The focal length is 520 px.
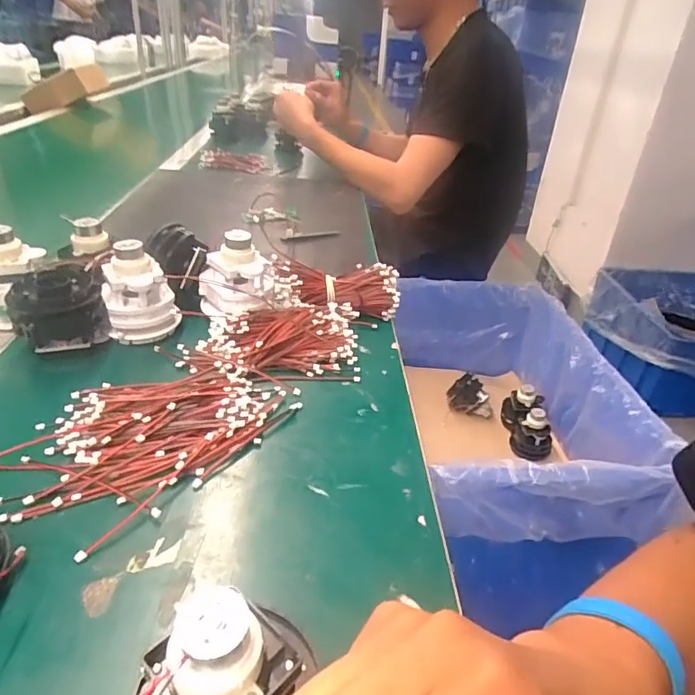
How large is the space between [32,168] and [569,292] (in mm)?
2172

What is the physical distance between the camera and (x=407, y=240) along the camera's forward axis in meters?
1.215

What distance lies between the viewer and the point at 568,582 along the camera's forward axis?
2.183 ft

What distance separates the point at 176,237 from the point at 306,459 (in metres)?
0.279

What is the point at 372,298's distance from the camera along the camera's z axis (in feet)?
1.770

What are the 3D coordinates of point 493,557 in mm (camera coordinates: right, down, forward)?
(187, 268, 670)

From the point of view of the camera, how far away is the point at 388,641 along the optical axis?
15.7cm

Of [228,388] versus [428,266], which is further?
[428,266]

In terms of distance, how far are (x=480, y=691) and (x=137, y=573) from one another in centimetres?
21.4

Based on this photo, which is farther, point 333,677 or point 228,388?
point 228,388

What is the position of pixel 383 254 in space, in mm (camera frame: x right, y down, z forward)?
(86, -219, 1230)

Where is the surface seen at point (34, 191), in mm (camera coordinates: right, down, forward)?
(-953, -475, 1596)

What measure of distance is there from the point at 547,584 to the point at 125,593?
0.566 meters

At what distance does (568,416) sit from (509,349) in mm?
264

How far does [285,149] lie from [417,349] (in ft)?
1.998

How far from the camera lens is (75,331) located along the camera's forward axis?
17.49 inches

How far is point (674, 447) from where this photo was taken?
0.662 meters

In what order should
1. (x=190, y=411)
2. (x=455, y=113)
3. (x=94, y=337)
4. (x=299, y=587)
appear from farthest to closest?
1. (x=455, y=113)
2. (x=94, y=337)
3. (x=190, y=411)
4. (x=299, y=587)

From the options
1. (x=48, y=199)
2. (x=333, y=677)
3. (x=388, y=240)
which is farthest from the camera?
(x=48, y=199)

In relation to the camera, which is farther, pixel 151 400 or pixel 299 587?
pixel 151 400

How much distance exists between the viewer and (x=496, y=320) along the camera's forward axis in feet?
3.641

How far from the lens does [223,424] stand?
372mm

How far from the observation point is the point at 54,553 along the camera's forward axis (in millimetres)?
288
